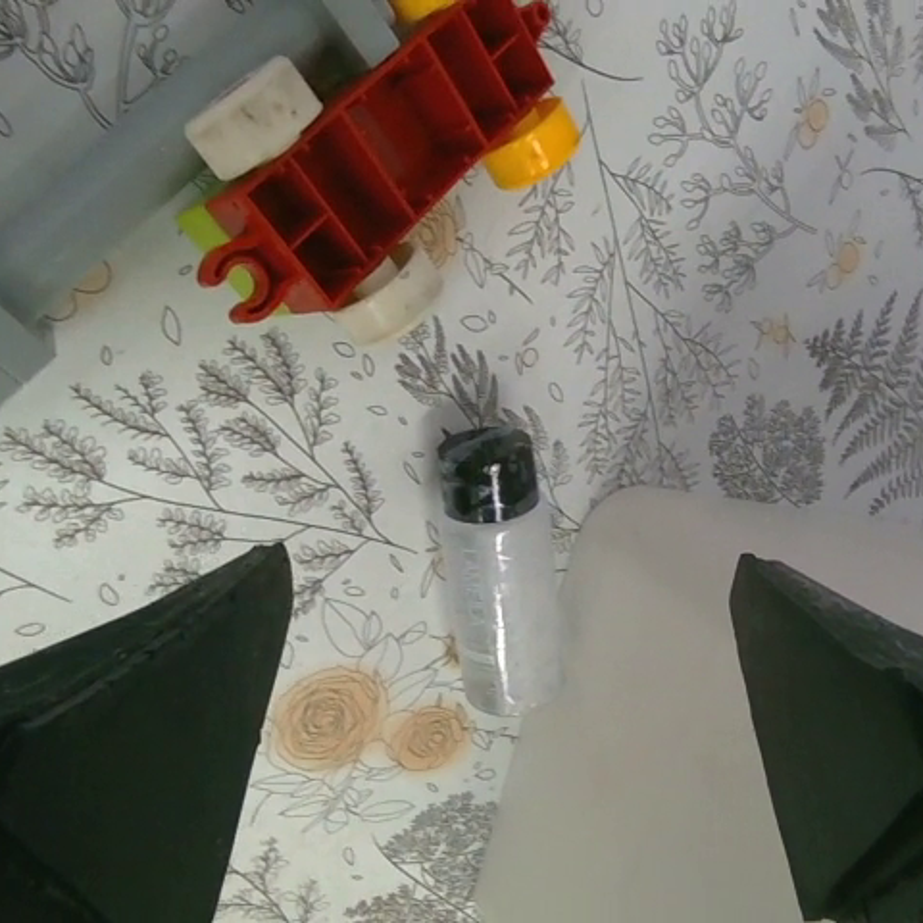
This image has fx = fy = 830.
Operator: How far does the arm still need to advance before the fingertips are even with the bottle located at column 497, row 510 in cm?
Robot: approx. 6.6 centimetres
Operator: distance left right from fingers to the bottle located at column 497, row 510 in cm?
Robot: left by 0.5 centimetres
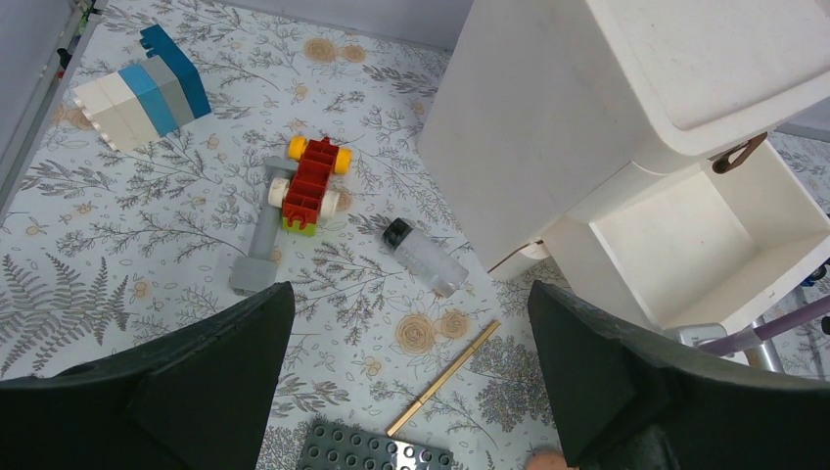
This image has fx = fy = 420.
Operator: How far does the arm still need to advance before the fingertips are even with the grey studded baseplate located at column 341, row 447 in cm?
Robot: approx. 1.1 centimetres
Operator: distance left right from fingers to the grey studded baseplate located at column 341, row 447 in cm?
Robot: left by 6.2 centimetres
